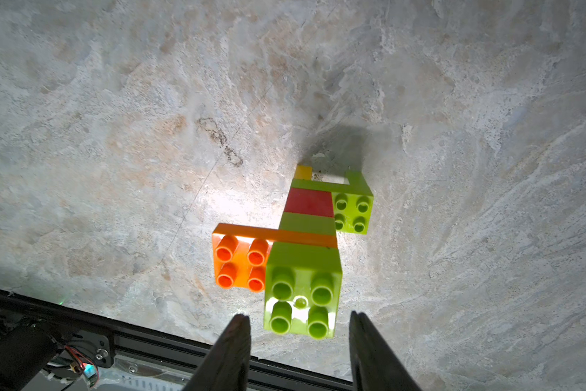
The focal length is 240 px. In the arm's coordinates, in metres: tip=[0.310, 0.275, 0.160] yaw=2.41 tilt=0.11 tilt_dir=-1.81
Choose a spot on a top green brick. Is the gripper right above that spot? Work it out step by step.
Top green brick: at (301, 297)
Going straight down, the gripper lands at: (297, 302)
Offset right in the image ≈ 0.002 m
Offset up in the image ≈ 0.002 m
Image right, in the arm's axes = (cos(yaw), sin(yaw)) = (cos(2.41), sin(2.41)) = (-0.744, 0.668)
Image up, in the arm's axes = (-sin(yaw), cos(yaw)) = (-0.668, -0.744)
Move = offset right × image right + offset up × image up = 0.002 × (-0.744, 0.668) + 0.002 × (-0.668, -0.744) = (-0.003, 0.000) m
Goal = tip + move = (0.310, 0.275) + (-0.003, 0.000) = (0.307, 0.275) m
Length of the move = √((-0.003)² + 0.000²) = 0.003 m
Lined up (within 0.02 m)? 0.003 < 0.02, so yes
